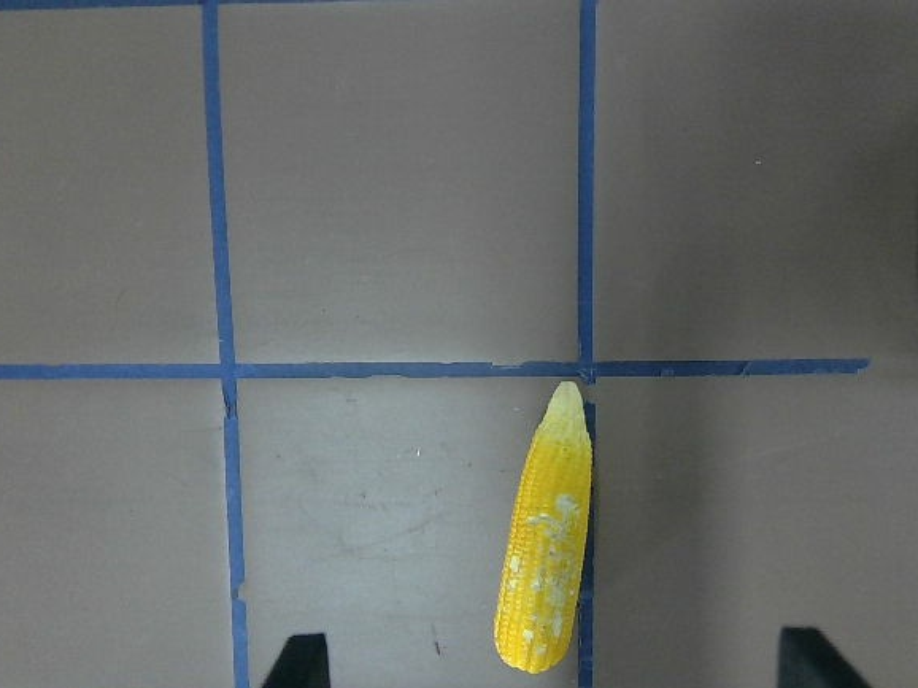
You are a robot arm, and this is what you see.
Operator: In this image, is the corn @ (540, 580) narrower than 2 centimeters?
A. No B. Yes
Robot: A. No
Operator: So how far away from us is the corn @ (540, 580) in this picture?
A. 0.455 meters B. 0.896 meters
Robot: A. 0.455 meters
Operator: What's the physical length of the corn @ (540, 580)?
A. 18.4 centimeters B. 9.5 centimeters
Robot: A. 18.4 centimeters
